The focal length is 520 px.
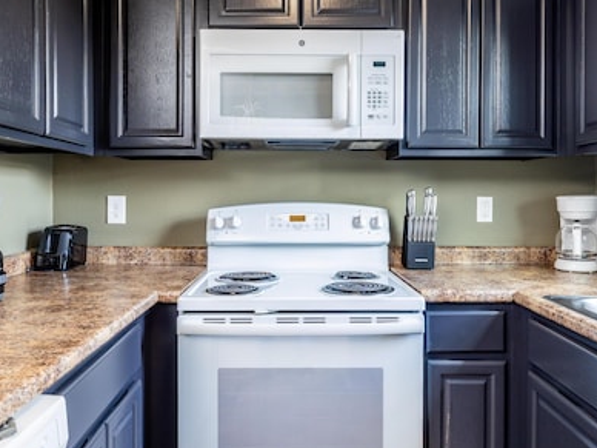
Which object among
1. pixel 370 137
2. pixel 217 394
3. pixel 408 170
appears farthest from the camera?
pixel 408 170

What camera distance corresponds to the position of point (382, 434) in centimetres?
169

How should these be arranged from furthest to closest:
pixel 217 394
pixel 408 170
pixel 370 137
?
1. pixel 408 170
2. pixel 370 137
3. pixel 217 394

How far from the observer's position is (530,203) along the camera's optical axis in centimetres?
239

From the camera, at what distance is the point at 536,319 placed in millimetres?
1591

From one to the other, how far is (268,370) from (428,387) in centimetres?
53

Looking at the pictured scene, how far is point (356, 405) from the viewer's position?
1677 millimetres

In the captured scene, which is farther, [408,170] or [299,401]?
[408,170]

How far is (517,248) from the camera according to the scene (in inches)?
94.0

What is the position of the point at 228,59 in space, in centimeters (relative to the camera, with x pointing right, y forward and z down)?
(-26, 194, -62)

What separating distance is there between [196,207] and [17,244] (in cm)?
74

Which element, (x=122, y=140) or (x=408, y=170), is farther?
(x=408, y=170)

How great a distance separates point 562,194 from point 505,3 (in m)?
0.91

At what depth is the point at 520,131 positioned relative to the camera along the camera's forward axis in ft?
6.73

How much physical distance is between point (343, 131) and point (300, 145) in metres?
0.29

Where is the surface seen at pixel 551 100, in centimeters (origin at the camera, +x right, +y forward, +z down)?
(100, 205, -49)

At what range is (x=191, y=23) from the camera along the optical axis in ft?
6.48

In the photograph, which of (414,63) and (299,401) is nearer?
(299,401)

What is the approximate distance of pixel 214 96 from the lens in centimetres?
194

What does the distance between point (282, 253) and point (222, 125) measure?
61 centimetres

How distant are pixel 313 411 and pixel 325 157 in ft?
3.71

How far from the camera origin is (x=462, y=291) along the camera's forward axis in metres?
1.72

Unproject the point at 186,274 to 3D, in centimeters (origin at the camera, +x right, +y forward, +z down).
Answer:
(-44, 208, 20)
